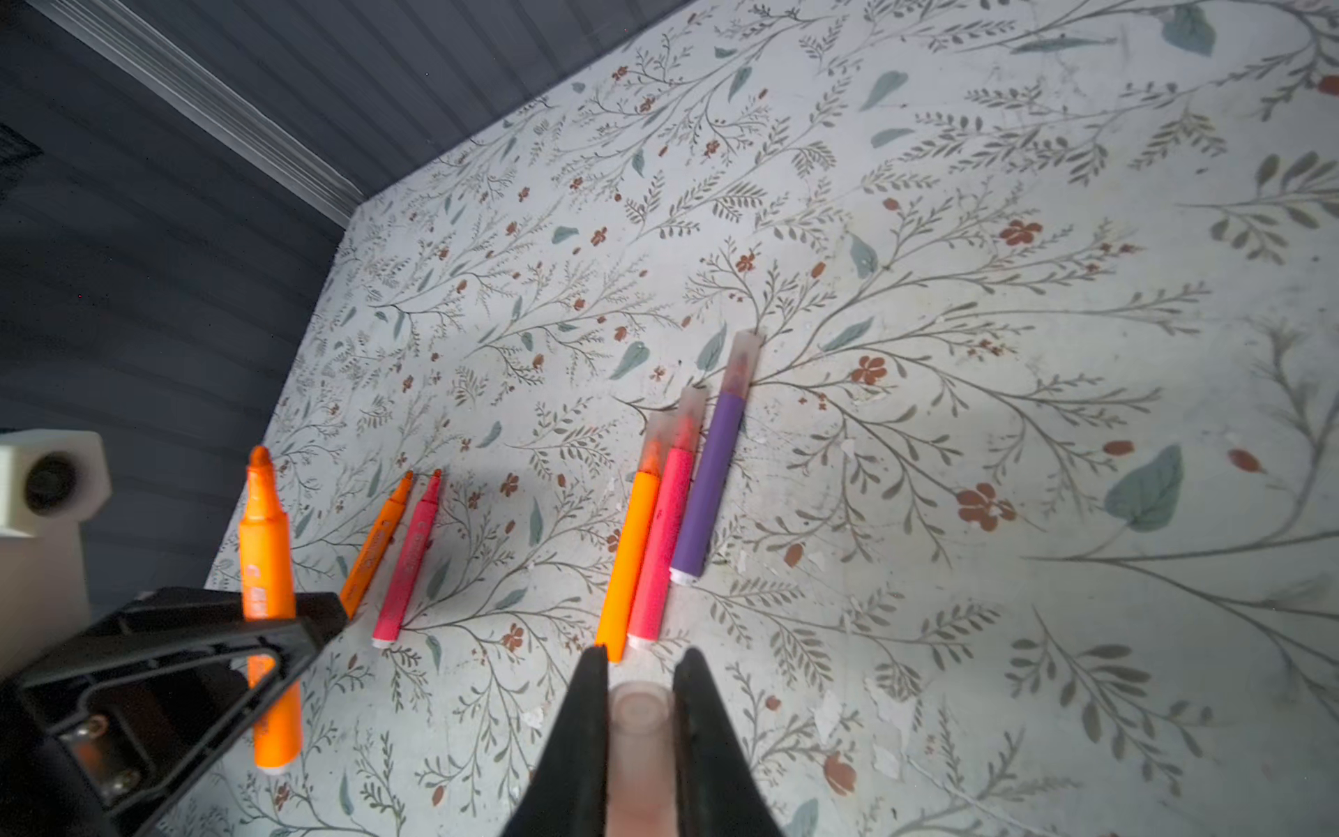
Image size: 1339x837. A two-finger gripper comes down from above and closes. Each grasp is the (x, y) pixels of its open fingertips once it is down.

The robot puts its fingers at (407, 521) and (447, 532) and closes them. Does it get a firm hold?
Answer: Yes

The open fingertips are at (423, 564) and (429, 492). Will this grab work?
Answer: No

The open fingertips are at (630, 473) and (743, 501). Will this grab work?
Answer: Yes

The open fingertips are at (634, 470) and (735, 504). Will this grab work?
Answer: Yes

